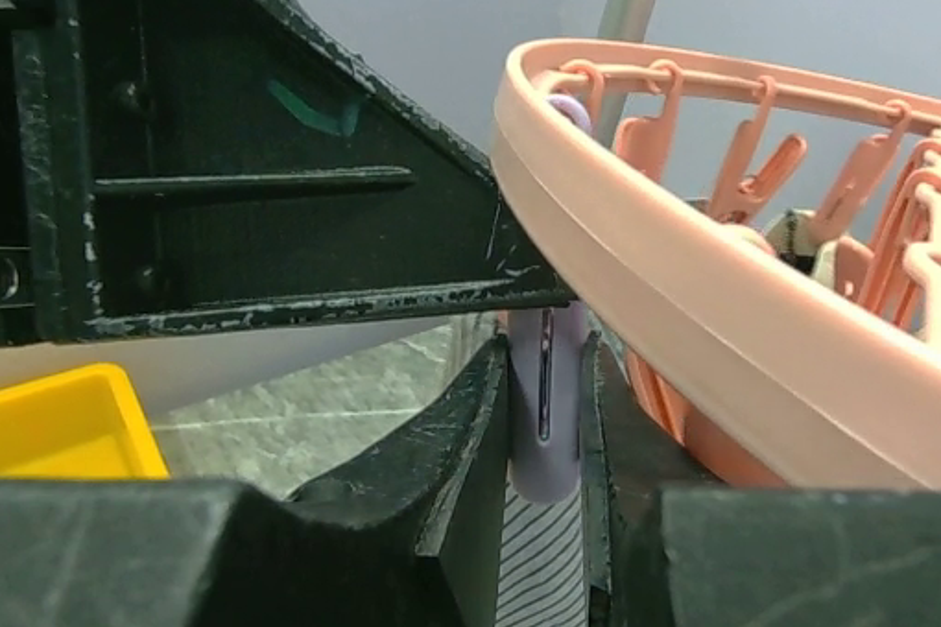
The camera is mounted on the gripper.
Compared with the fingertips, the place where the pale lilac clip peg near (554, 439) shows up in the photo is lower.
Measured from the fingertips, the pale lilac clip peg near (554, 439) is 0.02 metres away.
